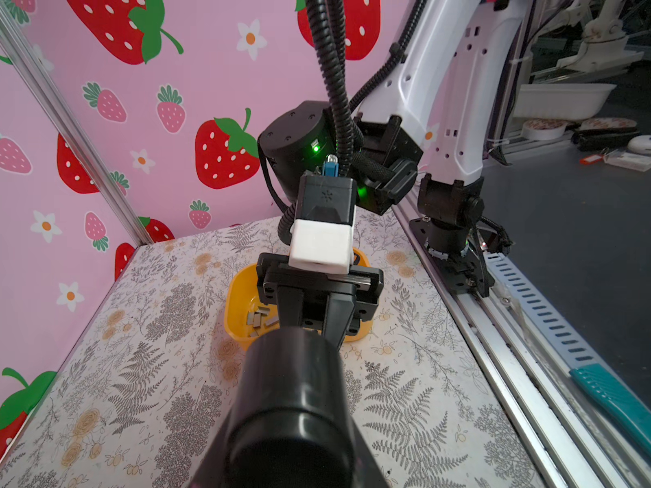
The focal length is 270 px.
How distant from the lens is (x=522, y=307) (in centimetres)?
44.8

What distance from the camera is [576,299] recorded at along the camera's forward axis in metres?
0.451

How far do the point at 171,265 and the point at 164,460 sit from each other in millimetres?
427

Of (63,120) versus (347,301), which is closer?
(347,301)

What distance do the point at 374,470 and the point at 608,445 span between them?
405mm

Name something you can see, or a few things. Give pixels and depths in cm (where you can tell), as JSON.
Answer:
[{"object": "yellow tray", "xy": [234, 296], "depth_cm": 46.6}, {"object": "stapler", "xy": [287, 401]}]

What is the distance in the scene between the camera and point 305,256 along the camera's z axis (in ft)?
0.466

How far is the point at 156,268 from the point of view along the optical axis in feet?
2.131

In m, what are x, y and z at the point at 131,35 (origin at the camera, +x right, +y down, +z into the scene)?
(-0.401, -0.403, 0.531)

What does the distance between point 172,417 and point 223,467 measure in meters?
0.421

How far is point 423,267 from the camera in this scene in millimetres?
536

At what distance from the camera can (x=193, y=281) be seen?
59.3 centimetres

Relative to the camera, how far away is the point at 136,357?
0.457 meters

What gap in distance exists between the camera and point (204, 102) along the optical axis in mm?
619

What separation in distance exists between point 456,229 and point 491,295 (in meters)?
0.111

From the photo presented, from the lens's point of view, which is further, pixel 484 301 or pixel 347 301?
pixel 484 301

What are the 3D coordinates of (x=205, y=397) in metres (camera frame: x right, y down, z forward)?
(-0.184, 0.221, 0.388)
